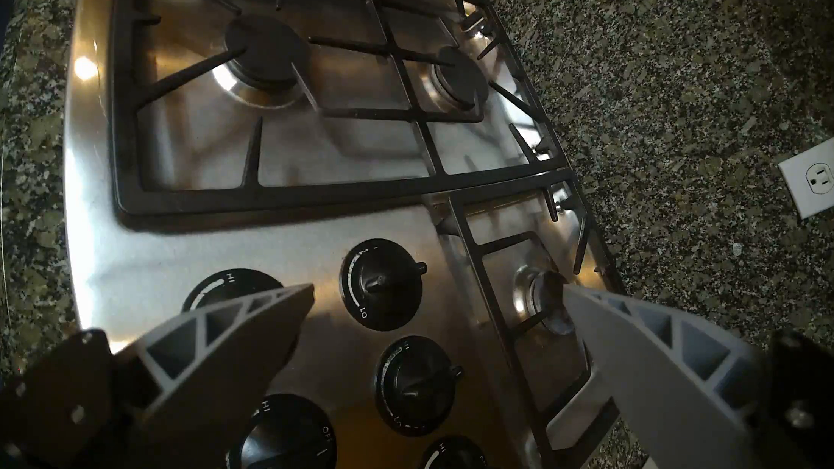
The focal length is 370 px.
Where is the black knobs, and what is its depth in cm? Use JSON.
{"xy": [380, 286], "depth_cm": 25.8}
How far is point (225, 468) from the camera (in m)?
0.17
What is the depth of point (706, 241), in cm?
42.9
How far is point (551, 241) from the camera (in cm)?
41.6
